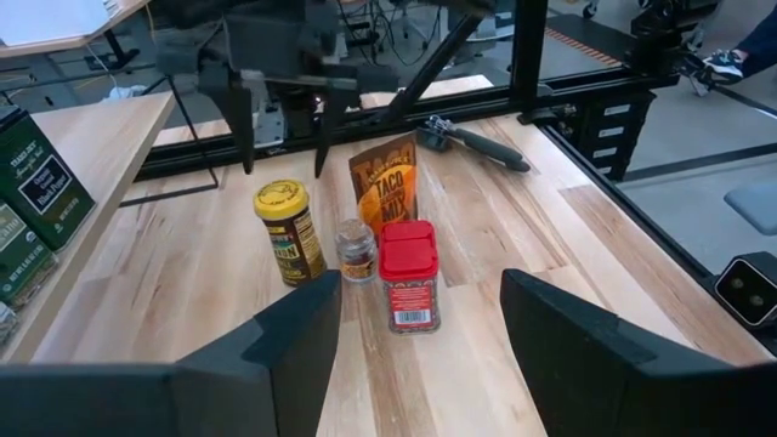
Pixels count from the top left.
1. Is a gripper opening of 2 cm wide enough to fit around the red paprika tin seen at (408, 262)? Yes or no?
no
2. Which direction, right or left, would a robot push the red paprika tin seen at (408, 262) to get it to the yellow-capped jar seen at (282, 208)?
left
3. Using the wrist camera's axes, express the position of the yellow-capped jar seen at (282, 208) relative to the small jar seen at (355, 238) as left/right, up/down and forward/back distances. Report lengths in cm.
6.2 cm to the left / 2.8 cm up / 3.1 cm back
